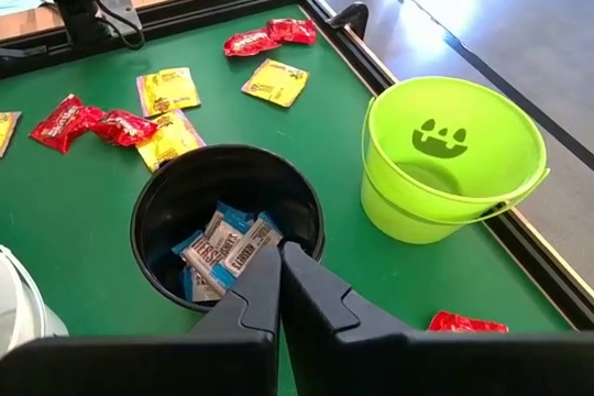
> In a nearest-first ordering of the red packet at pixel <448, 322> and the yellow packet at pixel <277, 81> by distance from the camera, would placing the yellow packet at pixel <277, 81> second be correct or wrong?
Correct.
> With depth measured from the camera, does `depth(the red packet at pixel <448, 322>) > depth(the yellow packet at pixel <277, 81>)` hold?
No.
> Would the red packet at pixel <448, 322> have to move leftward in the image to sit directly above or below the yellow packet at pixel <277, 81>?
Yes.
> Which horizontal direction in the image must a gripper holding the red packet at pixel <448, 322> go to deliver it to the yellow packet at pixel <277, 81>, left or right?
Left.
